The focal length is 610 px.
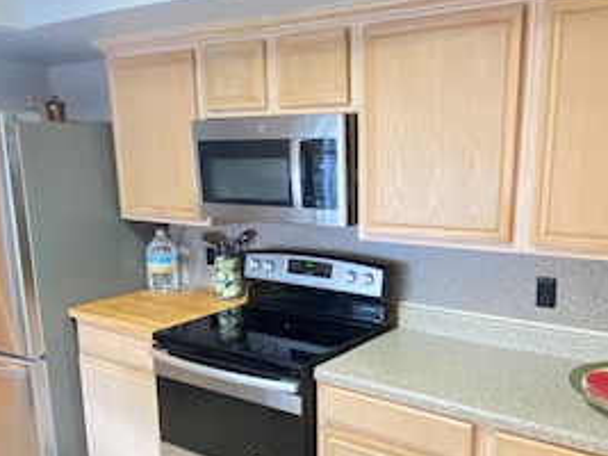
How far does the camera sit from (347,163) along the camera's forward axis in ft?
7.02

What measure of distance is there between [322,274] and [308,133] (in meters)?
0.62

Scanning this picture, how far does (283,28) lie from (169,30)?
20.7 inches

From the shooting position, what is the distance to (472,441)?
1671 millimetres

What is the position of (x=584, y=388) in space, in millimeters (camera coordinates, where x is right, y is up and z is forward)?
(819, -467, 1676)

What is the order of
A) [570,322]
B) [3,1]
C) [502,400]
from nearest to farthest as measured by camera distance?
[502,400]
[570,322]
[3,1]

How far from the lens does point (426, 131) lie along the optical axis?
1977mm

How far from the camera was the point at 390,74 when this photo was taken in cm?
203

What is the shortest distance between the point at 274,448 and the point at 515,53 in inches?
58.4

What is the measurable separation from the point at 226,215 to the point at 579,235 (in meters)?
1.39

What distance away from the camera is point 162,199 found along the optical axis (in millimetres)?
2796

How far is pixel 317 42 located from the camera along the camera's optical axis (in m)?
2.18

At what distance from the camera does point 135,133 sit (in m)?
2.82

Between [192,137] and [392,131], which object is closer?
[392,131]

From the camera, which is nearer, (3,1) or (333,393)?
(333,393)

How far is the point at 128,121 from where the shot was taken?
284 cm

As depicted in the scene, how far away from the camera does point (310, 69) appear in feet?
7.24

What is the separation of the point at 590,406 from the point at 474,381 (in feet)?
1.13

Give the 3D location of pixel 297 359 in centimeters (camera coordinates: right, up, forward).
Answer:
(-2, -44, 203)

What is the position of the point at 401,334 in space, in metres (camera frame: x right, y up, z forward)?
(0.39, -0.42, 2.32)

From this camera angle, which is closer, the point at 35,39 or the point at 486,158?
the point at 486,158

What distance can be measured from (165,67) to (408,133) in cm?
116

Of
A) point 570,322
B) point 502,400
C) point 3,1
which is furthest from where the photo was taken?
point 3,1
